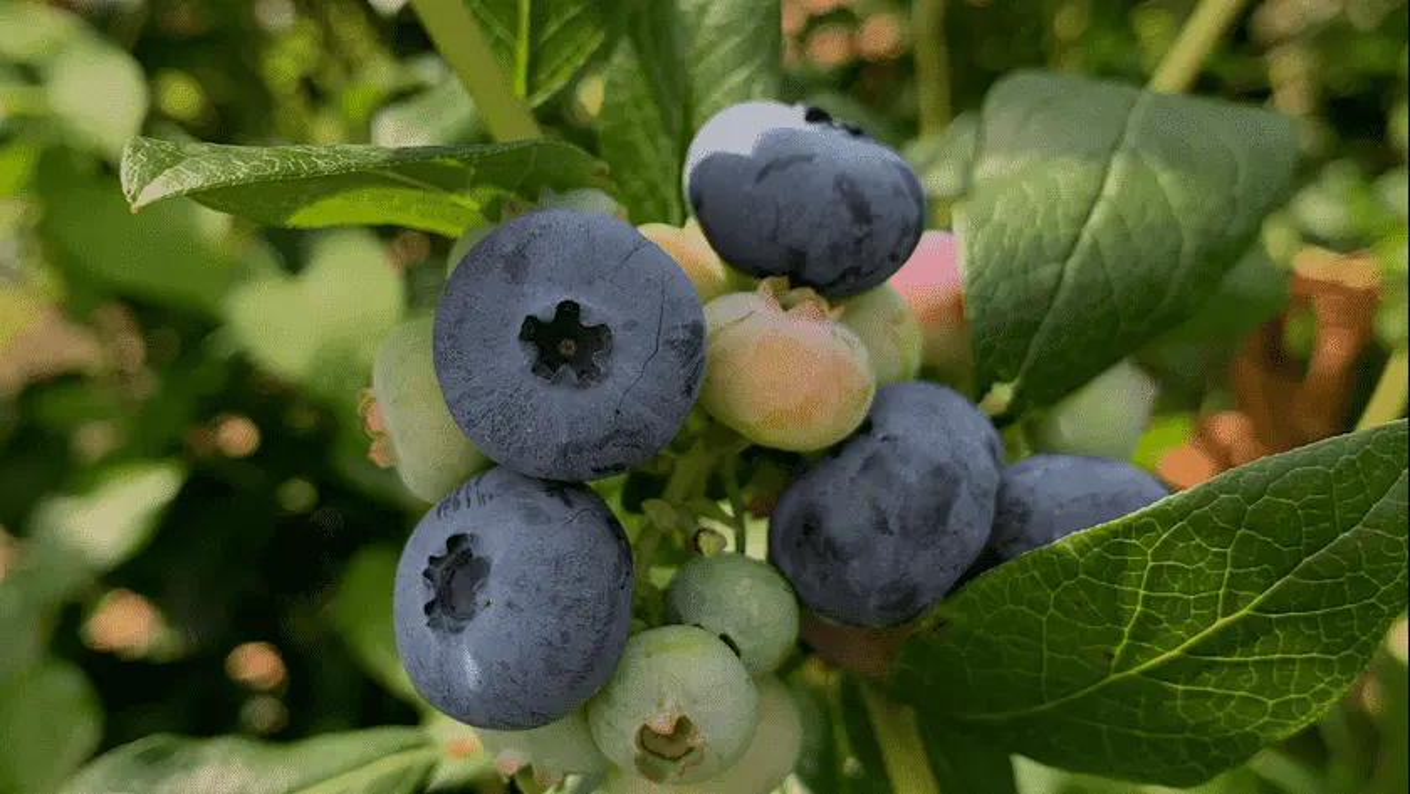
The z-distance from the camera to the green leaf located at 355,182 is 105 millimeters.
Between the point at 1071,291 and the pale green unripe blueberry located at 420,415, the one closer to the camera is the pale green unripe blueberry located at 420,415.
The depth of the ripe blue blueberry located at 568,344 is 101 millimeters.
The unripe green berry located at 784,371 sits 107 millimeters from the camera.
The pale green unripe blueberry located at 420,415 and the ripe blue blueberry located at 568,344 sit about 14 millimeters from each other.
